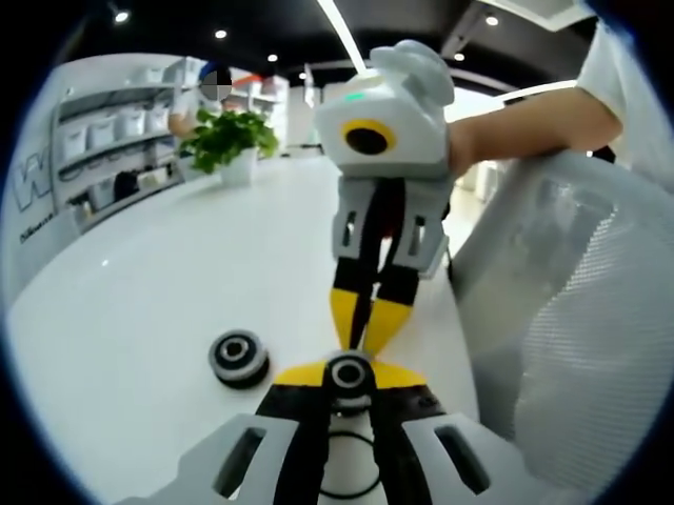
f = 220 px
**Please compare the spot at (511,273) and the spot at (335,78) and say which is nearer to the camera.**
The spot at (511,273)

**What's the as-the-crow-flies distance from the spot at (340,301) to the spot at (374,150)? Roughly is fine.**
Approx. 9 cm

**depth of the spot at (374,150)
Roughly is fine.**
Approx. 11 cm

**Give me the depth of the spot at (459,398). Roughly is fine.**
Approx. 11 cm

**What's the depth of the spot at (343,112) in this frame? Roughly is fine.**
Approx. 9 cm

